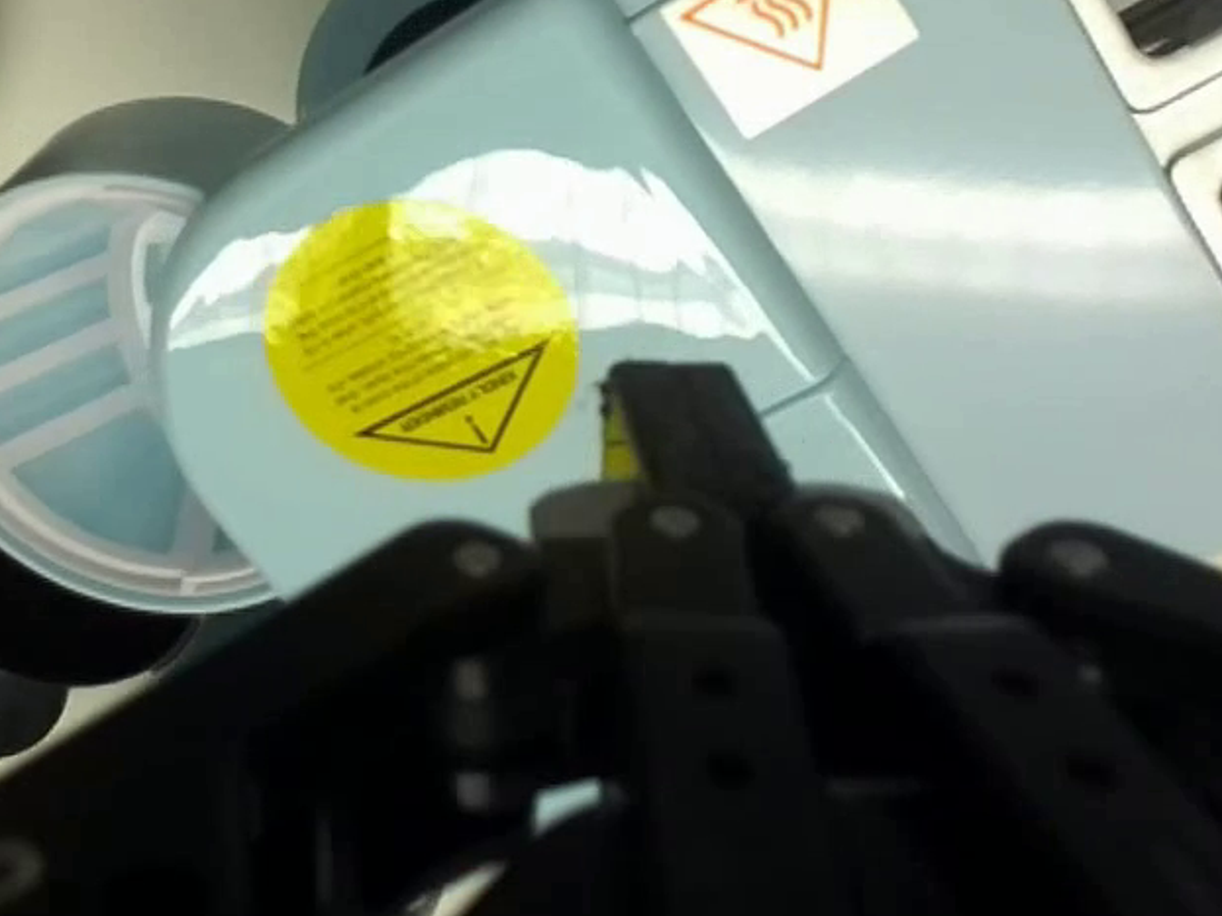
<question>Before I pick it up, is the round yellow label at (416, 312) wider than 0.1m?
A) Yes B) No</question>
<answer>B</answer>
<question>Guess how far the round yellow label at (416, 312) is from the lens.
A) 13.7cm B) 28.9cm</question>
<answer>B</answer>
